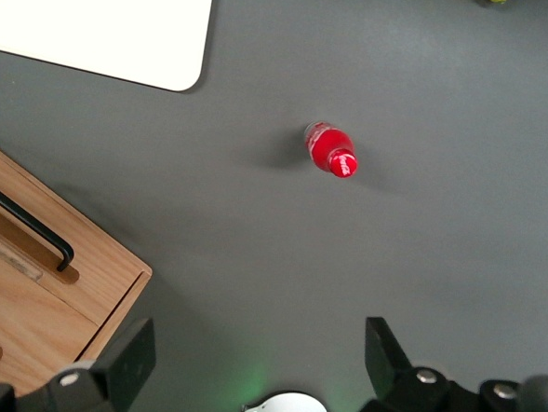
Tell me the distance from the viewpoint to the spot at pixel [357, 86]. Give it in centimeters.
51.3
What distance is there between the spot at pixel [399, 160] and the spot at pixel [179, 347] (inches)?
20.0
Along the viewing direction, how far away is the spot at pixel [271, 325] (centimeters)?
65.0
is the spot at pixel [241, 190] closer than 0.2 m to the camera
Nope.
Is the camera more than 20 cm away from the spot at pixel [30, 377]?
Yep.
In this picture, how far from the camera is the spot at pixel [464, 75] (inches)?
20.0
